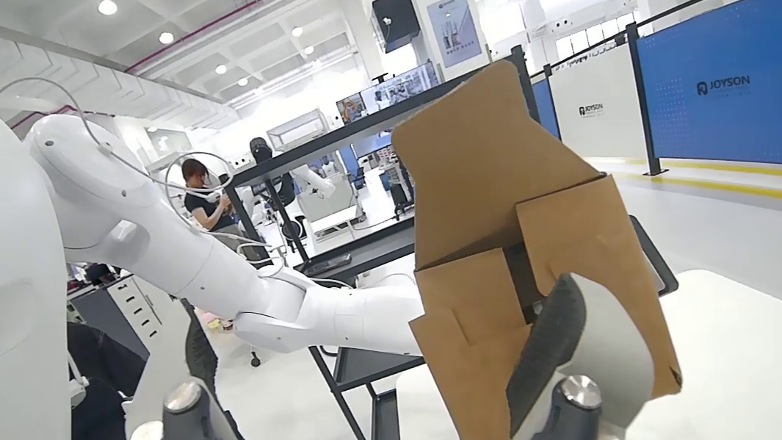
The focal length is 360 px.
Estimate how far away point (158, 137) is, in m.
5.513
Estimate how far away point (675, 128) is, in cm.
201.3
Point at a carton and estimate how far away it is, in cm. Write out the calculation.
Pixel: (512, 244)
Opposite edges: (417, 280), (627, 214)
Span in the image = sqrt((627 - 417)^2 + (280 - 214)^2) = 220 px
Physical span ≈ 8.0 cm
Distance = focal length * physical span / span in the image = 360 * 8.0 / 220 = 13.1 cm
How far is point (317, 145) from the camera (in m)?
0.851
